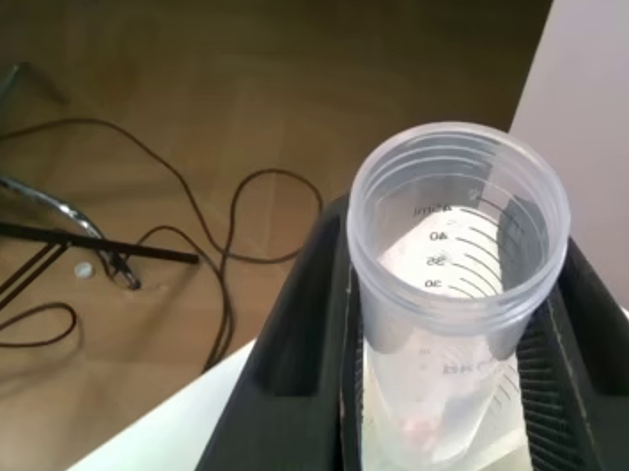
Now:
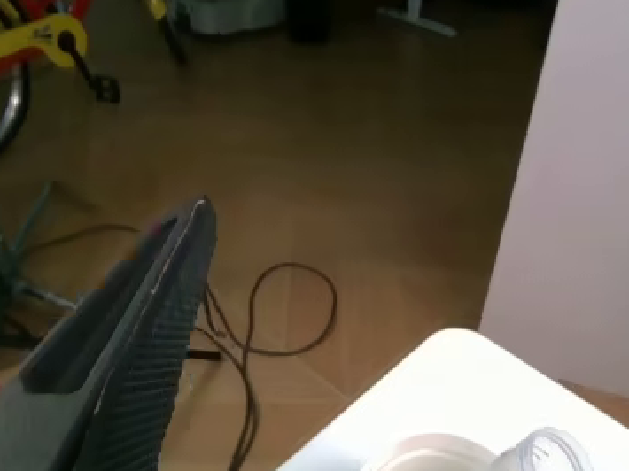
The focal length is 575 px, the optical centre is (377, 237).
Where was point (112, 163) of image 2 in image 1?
[89, 52]
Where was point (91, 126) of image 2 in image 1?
[67, 11]
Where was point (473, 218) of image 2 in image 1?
hidden
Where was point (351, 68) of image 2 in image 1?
out of view
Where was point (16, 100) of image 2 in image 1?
out of view
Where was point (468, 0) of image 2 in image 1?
out of view
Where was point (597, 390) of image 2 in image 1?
hidden
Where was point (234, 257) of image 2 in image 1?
[217, 160]
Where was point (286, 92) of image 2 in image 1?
out of view
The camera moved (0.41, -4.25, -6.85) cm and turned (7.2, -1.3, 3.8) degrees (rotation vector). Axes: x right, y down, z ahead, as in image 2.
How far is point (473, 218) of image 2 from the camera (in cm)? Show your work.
In image 1: hidden, so can't triangulate
Estimated depth ~ 180.1 cm
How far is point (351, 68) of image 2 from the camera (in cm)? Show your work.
In image 1: out of view, so can't triangulate
Estimated depth ~ 264.3 cm
